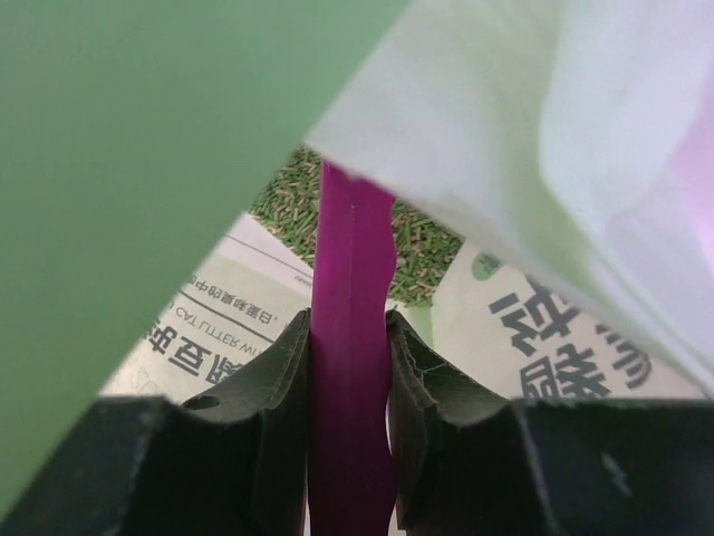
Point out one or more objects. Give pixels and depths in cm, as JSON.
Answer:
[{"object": "magenta scoop", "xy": [354, 247], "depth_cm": 12.8}]

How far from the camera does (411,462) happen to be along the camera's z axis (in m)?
0.08

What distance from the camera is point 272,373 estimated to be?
9.2 centimetres

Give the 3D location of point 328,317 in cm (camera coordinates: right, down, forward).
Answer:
(-0.8, 1.3, 12.0)

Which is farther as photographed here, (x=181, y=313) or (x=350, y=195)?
(x=181, y=313)

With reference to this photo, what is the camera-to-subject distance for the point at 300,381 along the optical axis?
9.6 centimetres

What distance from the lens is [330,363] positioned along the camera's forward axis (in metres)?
0.11

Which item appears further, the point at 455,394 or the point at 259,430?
the point at 455,394

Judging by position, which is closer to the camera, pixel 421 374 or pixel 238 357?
pixel 421 374

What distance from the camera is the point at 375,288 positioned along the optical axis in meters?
0.12

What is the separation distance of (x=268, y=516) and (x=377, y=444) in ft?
0.13

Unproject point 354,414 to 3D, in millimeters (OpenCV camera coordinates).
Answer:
(-1, 35, 106)

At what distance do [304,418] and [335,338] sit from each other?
0.077 ft

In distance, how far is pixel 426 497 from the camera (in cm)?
7.0

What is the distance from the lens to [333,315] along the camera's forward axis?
120 millimetres

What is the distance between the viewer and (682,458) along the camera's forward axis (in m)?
0.03

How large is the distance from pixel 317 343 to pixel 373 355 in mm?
15
